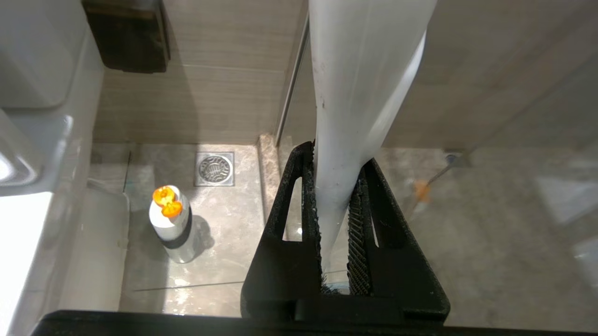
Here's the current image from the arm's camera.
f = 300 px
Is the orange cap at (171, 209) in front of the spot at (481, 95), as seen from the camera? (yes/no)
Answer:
yes
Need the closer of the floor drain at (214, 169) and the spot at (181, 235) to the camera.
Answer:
The closer one is the spot at (181, 235).
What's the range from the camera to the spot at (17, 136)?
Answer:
Depth: 24.9 centimetres.
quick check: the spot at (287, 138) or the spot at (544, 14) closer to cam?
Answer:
Should be the spot at (544, 14).
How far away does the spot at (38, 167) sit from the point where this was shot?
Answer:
Around 28.0 centimetres.
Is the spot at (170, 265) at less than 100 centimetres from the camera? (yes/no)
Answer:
yes
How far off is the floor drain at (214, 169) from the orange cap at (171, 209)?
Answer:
About 35.1 centimetres apart.
